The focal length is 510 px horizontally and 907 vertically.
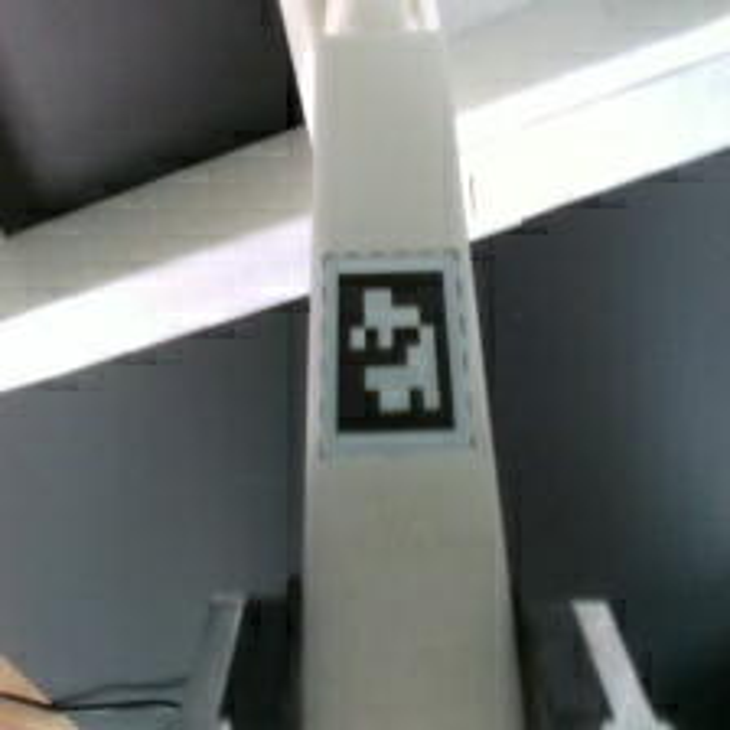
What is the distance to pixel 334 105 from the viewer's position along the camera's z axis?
0.10m

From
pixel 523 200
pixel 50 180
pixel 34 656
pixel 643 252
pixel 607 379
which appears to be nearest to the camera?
pixel 523 200

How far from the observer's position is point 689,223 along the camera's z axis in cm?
21.9

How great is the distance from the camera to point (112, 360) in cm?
24.9

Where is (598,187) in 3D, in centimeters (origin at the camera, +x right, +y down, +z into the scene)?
(7.5, -3.2, 17.0)

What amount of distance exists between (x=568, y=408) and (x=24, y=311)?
245mm

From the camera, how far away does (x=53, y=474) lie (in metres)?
0.29

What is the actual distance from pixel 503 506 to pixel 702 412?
0.353ft

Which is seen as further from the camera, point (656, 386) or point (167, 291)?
point (656, 386)

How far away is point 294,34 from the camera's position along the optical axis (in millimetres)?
149

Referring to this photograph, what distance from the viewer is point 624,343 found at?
24.9 cm

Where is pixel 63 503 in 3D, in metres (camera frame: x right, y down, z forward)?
(-0.177, 0.047, 0.298)

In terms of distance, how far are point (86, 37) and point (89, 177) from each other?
34 mm

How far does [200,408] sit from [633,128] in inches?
8.13

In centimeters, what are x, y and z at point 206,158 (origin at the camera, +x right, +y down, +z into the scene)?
(-6.3, -4.3, 19.8)

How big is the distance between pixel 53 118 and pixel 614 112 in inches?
7.62

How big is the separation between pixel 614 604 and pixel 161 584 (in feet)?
1.02

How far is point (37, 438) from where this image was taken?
0.892ft

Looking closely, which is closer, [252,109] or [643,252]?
[252,109]

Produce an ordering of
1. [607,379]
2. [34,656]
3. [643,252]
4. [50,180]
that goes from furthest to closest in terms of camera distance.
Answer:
[34,656]
[607,379]
[643,252]
[50,180]

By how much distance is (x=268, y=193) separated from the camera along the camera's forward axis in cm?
18.2

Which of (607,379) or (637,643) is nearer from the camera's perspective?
(607,379)

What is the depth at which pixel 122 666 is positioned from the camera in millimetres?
389
